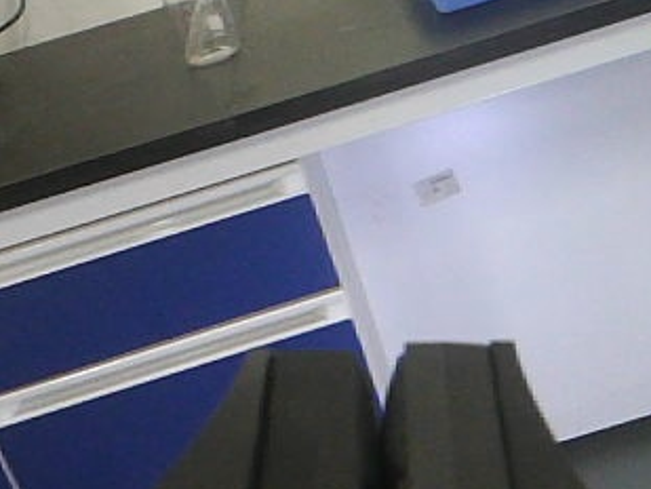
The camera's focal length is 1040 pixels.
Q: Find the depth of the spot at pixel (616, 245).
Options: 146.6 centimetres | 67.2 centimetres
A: 146.6 centimetres
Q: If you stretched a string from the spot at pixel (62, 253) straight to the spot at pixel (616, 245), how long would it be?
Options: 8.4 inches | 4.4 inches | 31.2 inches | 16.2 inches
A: 31.2 inches
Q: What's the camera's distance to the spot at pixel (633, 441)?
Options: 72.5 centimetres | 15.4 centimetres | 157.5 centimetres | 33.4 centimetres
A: 157.5 centimetres
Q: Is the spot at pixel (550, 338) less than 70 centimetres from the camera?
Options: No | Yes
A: No
